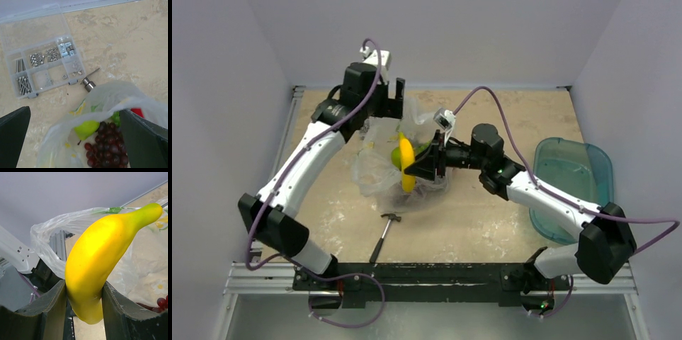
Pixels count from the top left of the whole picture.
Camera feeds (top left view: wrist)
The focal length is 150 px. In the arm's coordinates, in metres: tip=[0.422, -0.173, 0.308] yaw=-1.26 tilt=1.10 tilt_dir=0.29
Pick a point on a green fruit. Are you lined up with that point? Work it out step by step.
Green fruit: pixel (86, 127)
Where the gripper would land if lowered vertically: (74, 119)
Offset right in the picture ≈ 0.028 m
Offset up in the picture ≈ -0.022 m
Picture right, in the arm's axes = (cos(yaw), sin(yaw)) = (cos(-1.26), sin(-1.26)) = (0.306, -0.952)
Picture up, in the arm's axes = (-sin(yaw), cos(yaw)) = (0.952, 0.306)
Move = offset right × picture right + offset up × picture up = 0.028 × (0.306, -0.952) + (-0.022) × (0.952, 0.306) = (-0.012, -0.033) m
New position = tip + move = (0.422, -0.173) + (-0.012, -0.033) = (0.410, -0.206) m
Distance to move = √((-0.012)² + (-0.033)²) = 0.035 m
Lined up (within 0.02 m)? 0.035 ≥ 0.02, so no
